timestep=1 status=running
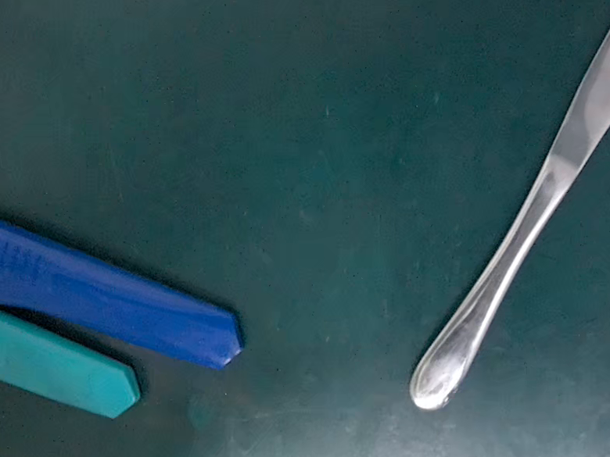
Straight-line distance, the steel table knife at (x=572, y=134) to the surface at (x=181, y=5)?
About 0.156 m apart.
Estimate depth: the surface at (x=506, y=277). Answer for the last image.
0.195 m or so.
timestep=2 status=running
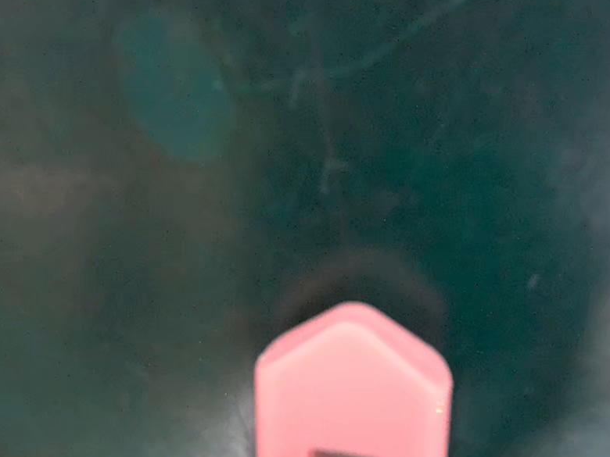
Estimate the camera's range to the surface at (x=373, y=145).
The camera is 0.060 m from the surface at (x=373, y=145).
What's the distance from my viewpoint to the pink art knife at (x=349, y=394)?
Maybe 0.068 m.
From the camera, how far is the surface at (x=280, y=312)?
I'd say 0.070 m.
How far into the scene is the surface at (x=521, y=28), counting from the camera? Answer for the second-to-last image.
0.194 m from the camera.
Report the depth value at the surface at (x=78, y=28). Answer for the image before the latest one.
About 0.235 m.
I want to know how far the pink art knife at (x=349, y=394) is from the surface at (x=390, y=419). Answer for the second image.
I get 0.006 m.
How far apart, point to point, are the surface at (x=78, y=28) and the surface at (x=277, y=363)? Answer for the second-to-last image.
Around 0.153 m, point to point.
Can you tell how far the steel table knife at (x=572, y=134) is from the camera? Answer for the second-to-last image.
Its depth is about 0.190 m.
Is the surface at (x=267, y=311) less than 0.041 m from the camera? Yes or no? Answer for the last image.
No
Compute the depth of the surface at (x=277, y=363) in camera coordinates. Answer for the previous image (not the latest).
About 0.218 m.
